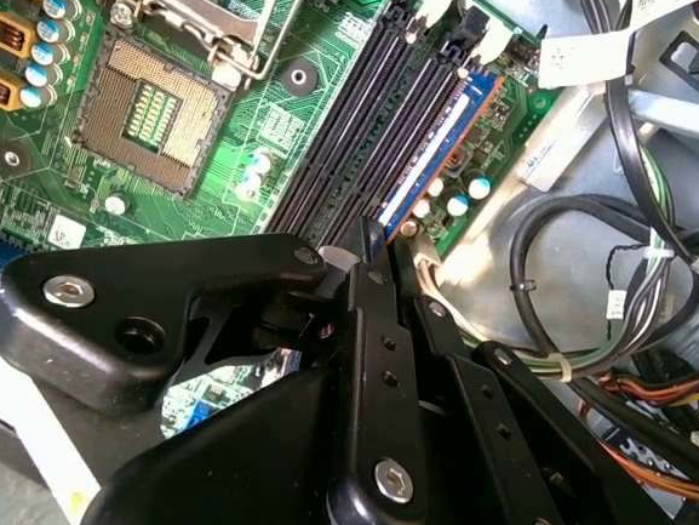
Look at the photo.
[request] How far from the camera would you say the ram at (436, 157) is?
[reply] Around 16.0 centimeters.
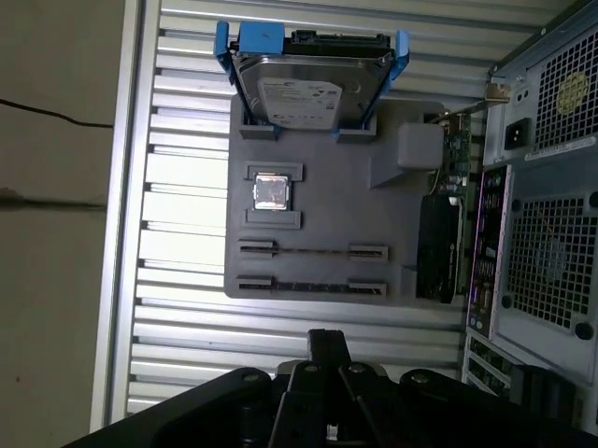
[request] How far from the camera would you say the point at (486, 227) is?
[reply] Around 35.3 centimeters.
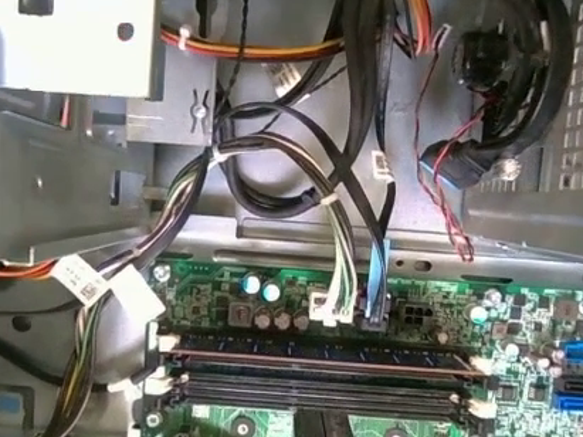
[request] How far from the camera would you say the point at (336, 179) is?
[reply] Around 24.6 centimeters.
